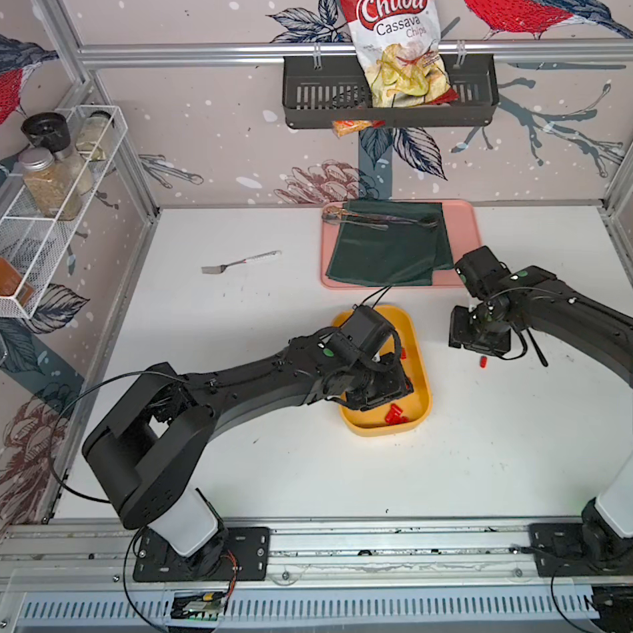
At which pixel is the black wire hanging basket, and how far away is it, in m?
(317, 96), 1.081 m
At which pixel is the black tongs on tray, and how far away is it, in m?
(333, 212), 1.213 m
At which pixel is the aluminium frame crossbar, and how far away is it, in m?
(90, 53), 0.943 m
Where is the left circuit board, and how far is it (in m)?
(191, 605), 0.716 m
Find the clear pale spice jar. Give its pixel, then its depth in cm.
(91, 130), 87.1 cm
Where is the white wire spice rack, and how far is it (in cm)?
(2, 273), 64.7 cm
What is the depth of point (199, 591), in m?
0.725
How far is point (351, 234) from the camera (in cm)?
119.0
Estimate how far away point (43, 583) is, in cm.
73.2
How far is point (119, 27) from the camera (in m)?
0.915
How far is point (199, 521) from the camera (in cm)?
60.7
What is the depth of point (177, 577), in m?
0.725
